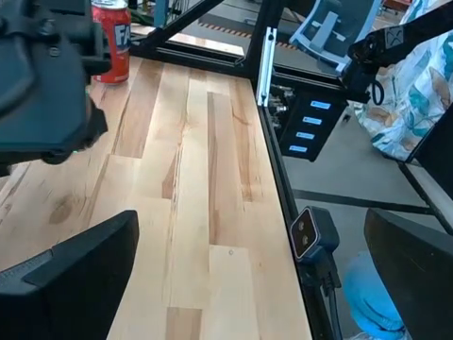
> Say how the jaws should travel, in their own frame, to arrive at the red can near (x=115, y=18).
Left 17.1 cm, up 11.6 cm, forward 39.9 cm.
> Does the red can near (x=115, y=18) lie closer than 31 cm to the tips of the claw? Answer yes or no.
No.
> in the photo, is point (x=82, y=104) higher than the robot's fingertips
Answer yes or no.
Yes.
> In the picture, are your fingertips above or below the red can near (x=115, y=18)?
Below.
